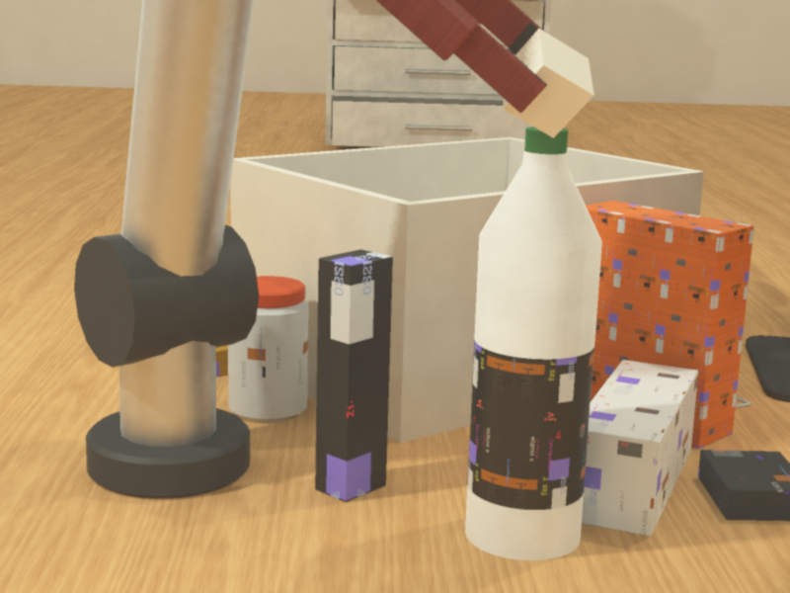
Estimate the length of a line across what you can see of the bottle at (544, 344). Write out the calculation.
True size ~ 8.7 cm
Edges: (474, 340), (594, 347)
Size in pixels = sqrt((594 - 474)**2 + (347 - 340)**2) = 120 px
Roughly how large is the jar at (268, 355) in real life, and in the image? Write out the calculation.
True size ~ 13.8 cm
Edges: (268, 276), (268, 422)
Size in pixels = 422 - 276 = 146 px
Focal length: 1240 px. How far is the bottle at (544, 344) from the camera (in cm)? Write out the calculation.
Depth = focal length * true size / size in pixels = 1240 * 8.7 / 120 = 89.9 cm
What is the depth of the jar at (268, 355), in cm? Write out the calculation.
Depth = focal length * true size / size in pixels = 1240 * 13.8 / 146 = 117.2 cm
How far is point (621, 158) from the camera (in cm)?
139.4
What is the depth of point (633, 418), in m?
0.987
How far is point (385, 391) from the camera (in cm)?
101.4
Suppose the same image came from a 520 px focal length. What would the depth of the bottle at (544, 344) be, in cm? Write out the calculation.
Depth = focal length * true size / size in pixels = 520 * 8.7 / 120 = 37.7 cm
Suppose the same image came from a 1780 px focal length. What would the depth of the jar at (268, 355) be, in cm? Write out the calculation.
Depth = focal length * true size / size in pixels = 1780 * 13.8 / 146 = 168.2 cm
